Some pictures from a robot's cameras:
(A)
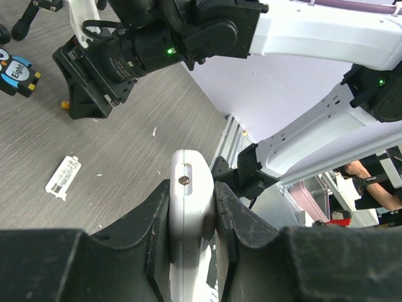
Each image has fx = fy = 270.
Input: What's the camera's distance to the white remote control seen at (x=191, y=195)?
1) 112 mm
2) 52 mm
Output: 1
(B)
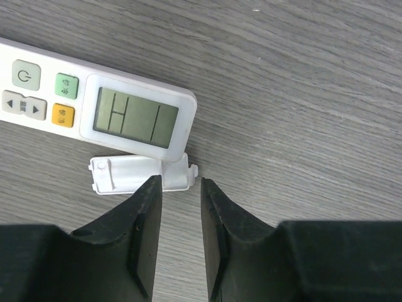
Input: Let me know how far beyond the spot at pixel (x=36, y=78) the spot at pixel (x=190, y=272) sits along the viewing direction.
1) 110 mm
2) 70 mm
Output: 2
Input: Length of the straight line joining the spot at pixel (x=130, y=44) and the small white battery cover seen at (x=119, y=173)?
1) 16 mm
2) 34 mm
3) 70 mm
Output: 3
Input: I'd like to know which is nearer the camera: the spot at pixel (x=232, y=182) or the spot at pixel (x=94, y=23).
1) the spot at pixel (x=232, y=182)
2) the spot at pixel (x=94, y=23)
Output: 2
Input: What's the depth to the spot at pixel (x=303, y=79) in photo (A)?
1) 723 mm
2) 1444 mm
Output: 1
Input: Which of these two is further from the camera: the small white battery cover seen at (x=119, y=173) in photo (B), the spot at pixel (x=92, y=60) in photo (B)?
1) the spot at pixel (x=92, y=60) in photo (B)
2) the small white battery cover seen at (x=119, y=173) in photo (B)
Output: 2
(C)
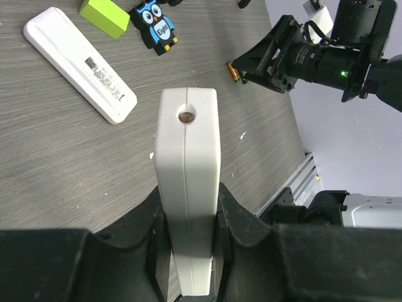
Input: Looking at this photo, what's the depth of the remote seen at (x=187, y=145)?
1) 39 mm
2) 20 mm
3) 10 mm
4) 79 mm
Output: 4
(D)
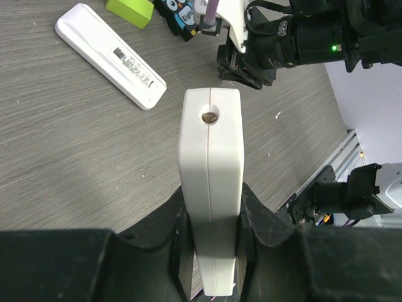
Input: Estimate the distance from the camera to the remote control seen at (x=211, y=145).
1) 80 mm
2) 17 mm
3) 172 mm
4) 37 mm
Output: 1
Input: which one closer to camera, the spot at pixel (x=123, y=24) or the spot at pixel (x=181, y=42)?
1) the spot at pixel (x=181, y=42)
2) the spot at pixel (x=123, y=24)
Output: 2
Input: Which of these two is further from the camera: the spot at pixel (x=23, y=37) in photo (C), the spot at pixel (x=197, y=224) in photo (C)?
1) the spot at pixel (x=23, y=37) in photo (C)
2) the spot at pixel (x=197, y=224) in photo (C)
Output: 1
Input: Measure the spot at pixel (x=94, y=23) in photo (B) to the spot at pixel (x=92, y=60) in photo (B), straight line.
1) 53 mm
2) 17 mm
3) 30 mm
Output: 2
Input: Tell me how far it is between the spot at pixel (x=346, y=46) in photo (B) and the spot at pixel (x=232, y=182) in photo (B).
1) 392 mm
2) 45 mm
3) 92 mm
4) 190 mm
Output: 3
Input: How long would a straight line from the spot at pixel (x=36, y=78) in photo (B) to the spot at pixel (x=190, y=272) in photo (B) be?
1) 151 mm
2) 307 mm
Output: 1
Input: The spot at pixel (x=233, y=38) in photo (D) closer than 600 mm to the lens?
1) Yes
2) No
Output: 1
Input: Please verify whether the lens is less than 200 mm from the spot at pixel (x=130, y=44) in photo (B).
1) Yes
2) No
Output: 1
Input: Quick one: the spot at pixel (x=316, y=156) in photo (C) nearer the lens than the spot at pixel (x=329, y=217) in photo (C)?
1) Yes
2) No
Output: 2
